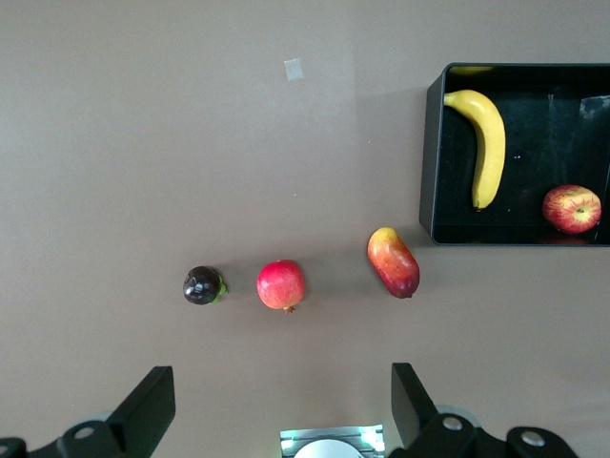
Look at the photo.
Query: I need the length of the red fruit near <396, 267>. (Unit: inches) Tell me briefly.
Result: The longest measurement of the red fruit near <396, 267> is around 4.4 in.
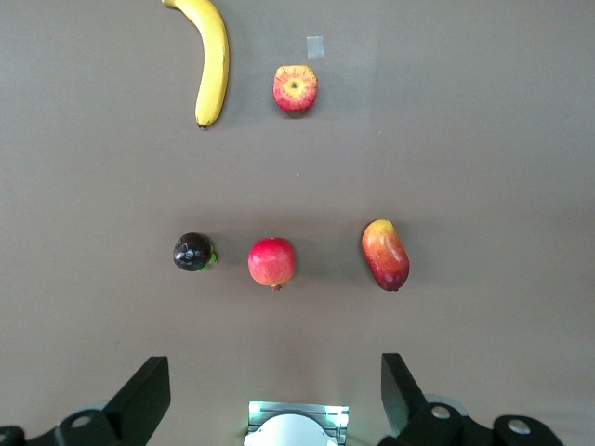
Query: I need the length of the red-yellow fruit near <385, 255>. (Unit: inches) Tell me briefly.
Result: The longest measurement of the red-yellow fruit near <385, 255> is around 4.4 in.
